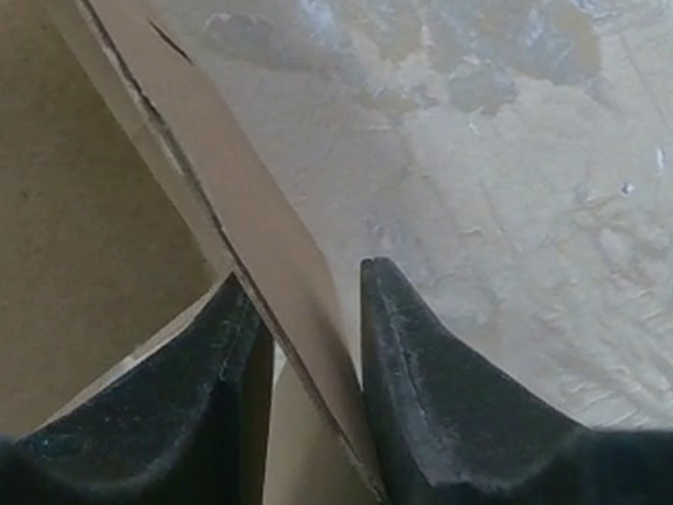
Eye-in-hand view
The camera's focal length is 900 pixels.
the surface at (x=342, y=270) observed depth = 0.267 m.
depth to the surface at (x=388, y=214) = 0.266 m.
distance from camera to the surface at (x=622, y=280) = 0.270 m.
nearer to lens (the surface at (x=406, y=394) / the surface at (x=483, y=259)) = The surface at (x=406, y=394).
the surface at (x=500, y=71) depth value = 0.261 m.
